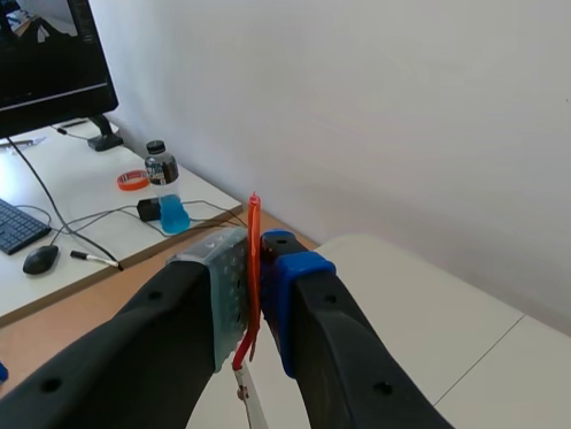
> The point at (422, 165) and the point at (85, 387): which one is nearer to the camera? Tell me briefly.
The point at (85, 387).
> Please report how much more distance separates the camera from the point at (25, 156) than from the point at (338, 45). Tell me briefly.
Estimated 78.3 cm.
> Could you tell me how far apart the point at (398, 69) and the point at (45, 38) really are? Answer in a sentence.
That's roughly 100.2 cm.
